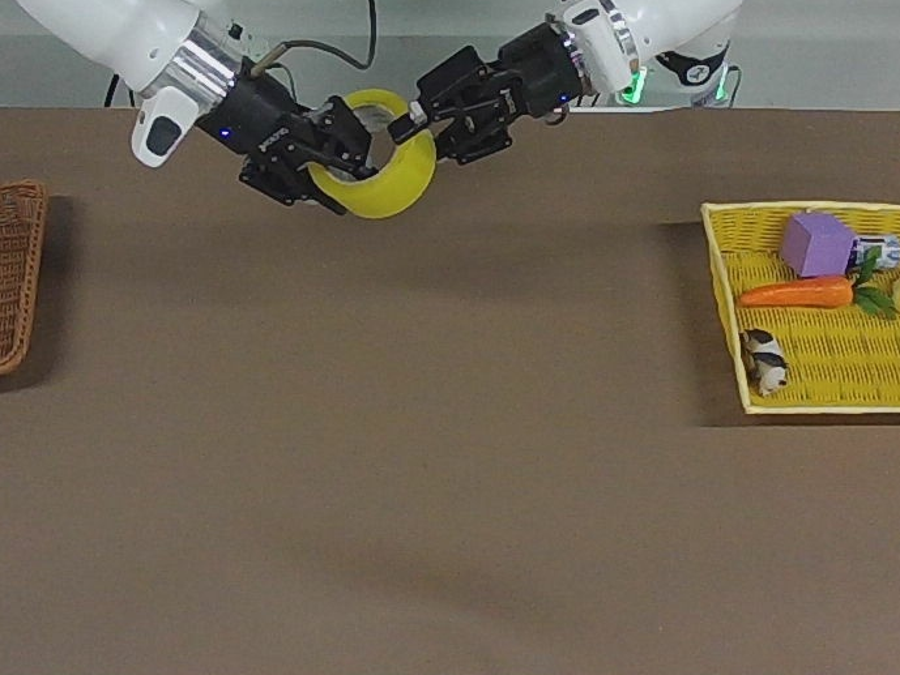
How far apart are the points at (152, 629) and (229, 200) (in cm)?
56.3
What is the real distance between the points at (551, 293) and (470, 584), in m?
0.385
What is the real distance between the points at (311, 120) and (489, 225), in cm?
46.6
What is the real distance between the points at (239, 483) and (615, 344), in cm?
48.2
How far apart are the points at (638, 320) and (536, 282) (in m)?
0.139
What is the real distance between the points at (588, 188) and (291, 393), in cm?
51.6
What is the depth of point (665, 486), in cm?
89.9
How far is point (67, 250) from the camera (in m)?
1.078
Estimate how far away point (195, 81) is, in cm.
64.1
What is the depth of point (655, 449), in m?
0.924
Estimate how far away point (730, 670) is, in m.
0.787
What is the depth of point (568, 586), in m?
0.834
